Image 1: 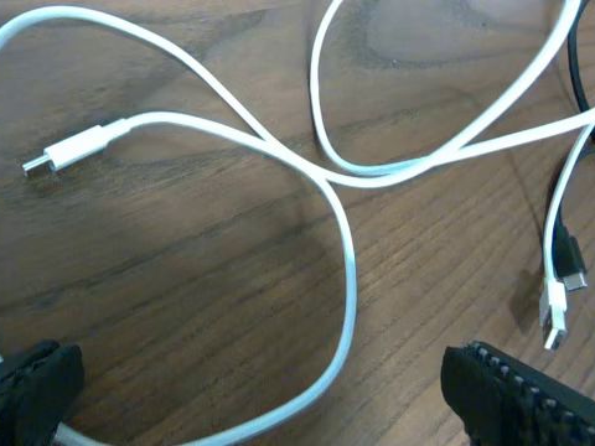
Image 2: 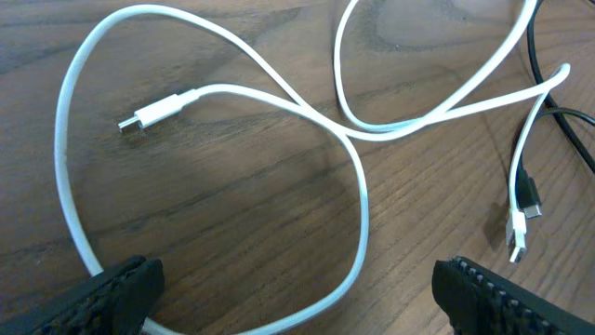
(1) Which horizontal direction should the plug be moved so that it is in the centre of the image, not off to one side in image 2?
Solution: left
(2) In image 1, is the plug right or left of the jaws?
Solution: right
